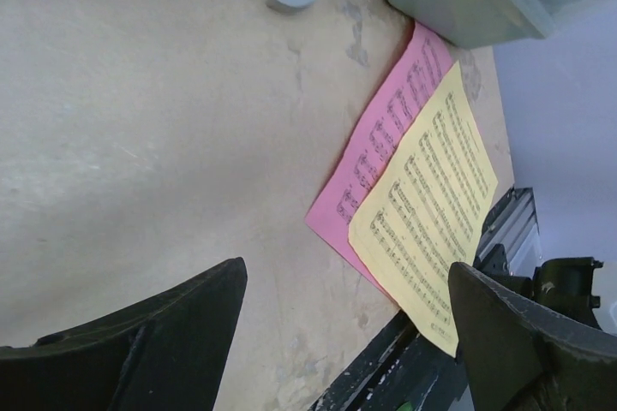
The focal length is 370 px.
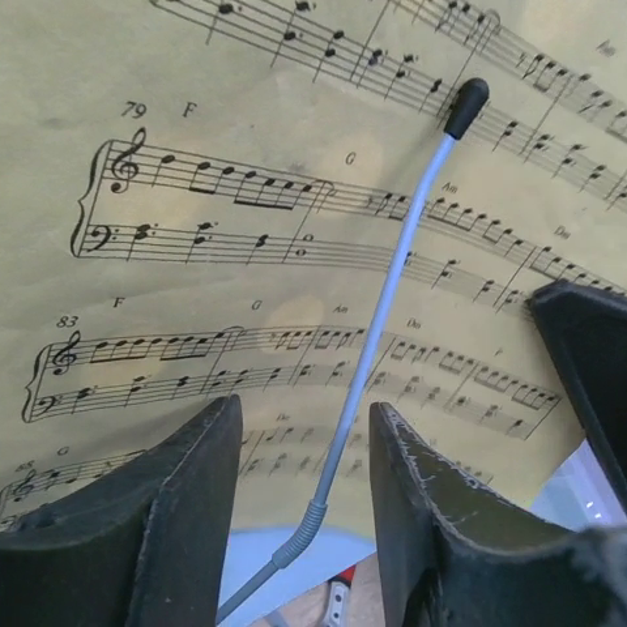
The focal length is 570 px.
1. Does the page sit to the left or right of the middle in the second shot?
Left.
